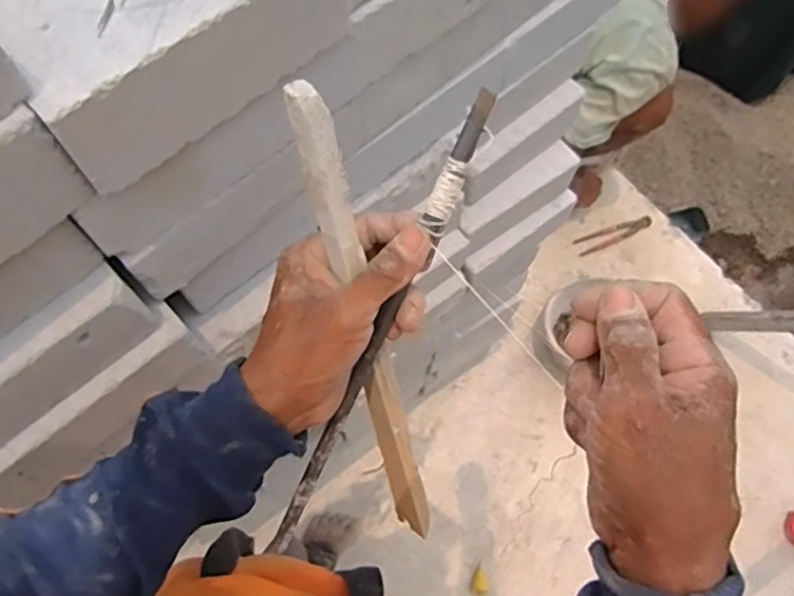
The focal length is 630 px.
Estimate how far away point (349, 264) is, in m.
0.366
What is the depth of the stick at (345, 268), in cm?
39.5
